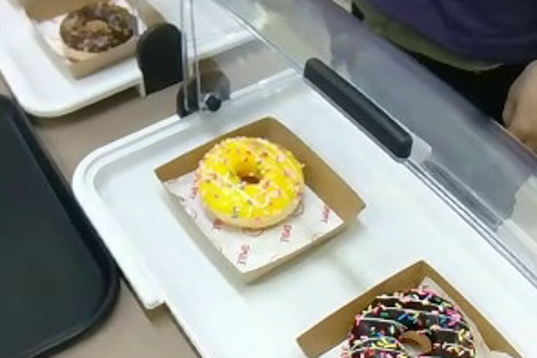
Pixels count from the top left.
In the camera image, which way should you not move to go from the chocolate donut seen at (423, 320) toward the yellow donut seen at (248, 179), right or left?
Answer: Right
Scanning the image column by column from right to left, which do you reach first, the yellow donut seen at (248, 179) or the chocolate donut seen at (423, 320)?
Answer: The chocolate donut
